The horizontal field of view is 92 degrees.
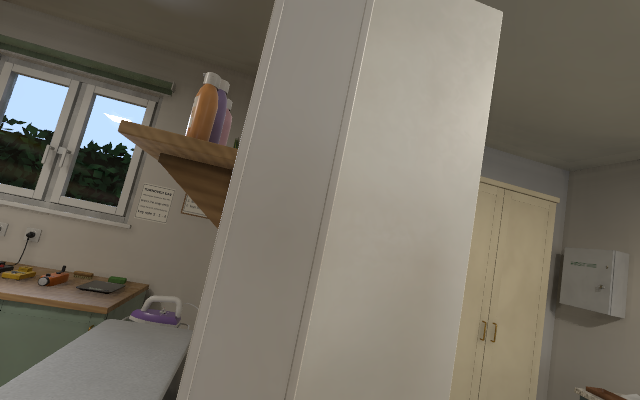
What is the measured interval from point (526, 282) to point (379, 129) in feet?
7.090

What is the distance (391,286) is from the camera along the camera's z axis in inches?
20.12

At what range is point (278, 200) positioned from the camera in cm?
36.3

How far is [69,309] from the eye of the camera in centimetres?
142.8

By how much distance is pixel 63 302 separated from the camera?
1.403 metres

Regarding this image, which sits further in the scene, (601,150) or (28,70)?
(601,150)

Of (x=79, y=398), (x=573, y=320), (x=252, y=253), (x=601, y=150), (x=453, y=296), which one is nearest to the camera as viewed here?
(x=252, y=253)

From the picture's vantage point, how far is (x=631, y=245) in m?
2.273

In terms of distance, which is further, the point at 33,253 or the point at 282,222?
the point at 33,253

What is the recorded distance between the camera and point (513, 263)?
6.919ft

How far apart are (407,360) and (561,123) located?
89.70 inches

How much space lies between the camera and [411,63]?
0.555 metres

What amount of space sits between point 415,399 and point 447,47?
61.2 centimetres

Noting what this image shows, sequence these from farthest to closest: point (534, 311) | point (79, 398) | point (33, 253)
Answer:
1. point (534, 311)
2. point (33, 253)
3. point (79, 398)

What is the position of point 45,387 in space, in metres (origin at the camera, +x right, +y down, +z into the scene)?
(-0.715, 0.488, 0.813)

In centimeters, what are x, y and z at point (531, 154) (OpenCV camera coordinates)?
(180.3, -38.8, 266.3)

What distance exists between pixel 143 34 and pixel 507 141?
2.771m

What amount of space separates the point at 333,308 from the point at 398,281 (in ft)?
0.384

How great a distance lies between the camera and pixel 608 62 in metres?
1.462

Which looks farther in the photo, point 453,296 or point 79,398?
point 79,398

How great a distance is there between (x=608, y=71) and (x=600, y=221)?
5.026ft

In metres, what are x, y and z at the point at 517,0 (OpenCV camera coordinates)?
(0.783, -0.791, 1.239)

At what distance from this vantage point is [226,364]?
336mm
